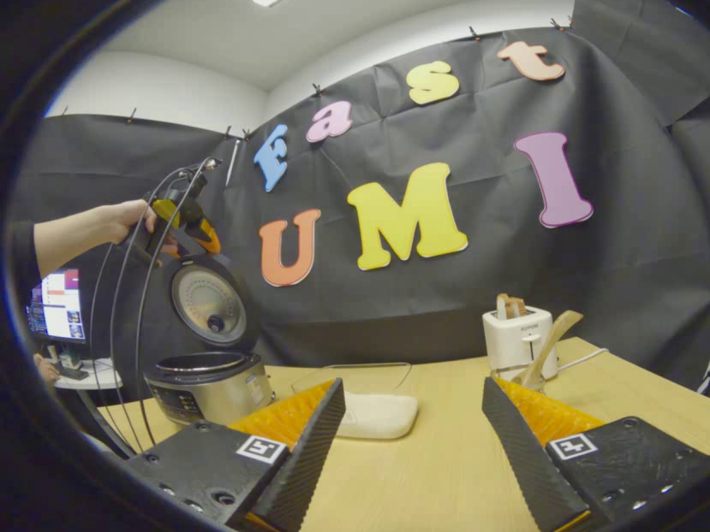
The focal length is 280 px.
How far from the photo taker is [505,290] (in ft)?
2.212

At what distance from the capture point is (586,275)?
561mm

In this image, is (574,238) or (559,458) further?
(574,238)

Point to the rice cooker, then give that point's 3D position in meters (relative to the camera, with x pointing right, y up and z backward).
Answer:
(205, 385), at (-0.276, -0.228, -0.405)

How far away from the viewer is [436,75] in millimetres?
817

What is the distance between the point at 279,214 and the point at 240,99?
1775 millimetres

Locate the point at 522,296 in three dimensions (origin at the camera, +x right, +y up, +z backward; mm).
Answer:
(442, -88, -654)

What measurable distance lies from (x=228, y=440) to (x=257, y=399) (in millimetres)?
510

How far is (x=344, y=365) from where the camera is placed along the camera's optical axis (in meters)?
0.934

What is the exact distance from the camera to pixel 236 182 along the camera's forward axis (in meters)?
1.333

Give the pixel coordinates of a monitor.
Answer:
[59,305]

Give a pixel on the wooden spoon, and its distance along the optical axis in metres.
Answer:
(557,331), 0.296 metres

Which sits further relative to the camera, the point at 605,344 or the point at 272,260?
the point at 272,260

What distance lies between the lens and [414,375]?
704mm

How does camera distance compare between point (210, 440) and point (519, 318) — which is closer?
point (210, 440)

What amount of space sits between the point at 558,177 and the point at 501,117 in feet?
0.967

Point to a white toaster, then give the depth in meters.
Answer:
(517, 337), 0.448 meters

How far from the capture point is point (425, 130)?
2.722 feet

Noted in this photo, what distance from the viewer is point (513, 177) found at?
652 mm

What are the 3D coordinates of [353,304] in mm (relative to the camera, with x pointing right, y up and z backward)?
(-7, -141, -913)

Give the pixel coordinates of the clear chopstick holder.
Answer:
(510, 375)

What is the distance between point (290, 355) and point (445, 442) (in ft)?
2.787
